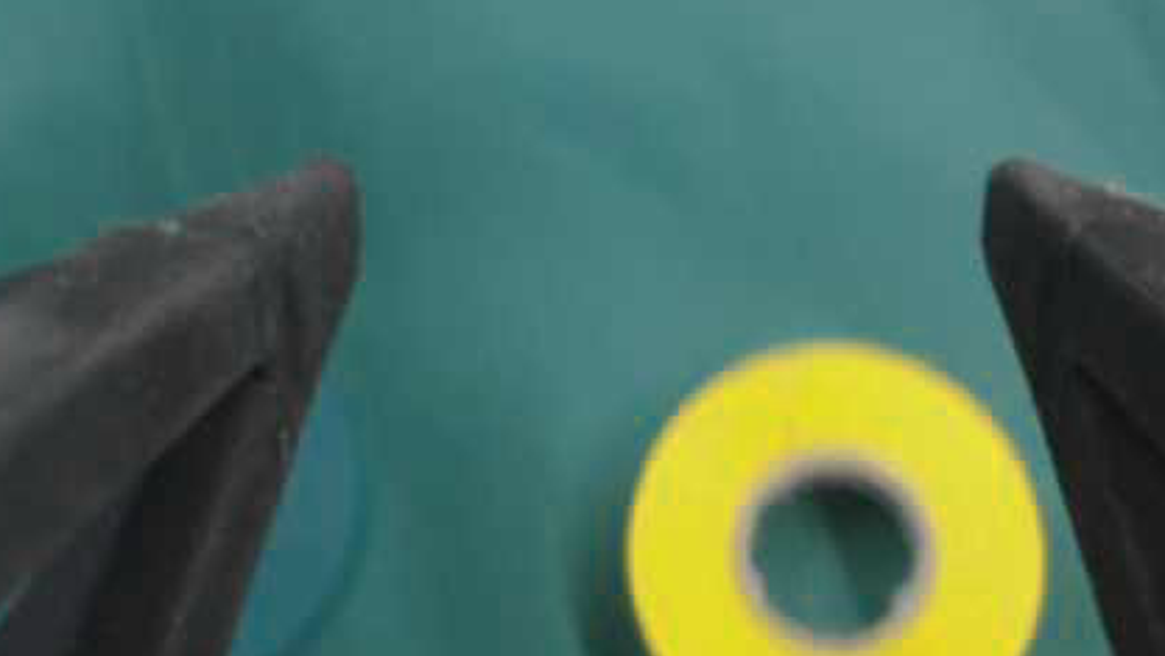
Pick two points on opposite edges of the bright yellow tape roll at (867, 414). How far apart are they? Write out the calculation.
Actual span ≈ 7.6 cm
Edges: (629, 541), (1043, 541)
Span in pixels = 1043 - 629 = 414 px
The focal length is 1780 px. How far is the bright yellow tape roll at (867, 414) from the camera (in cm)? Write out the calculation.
Distance from the camera = focal length * actual span / span in pixels = 1780 * 7.6 / 414 = 32.7 cm
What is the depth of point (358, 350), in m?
0.362
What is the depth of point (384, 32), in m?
0.386
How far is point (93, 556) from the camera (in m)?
0.132
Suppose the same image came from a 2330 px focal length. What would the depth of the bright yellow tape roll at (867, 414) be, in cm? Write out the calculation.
Distance from the camera = focal length * actual span / span in pixels = 2330 * 7.6 / 414 = 42.8 cm
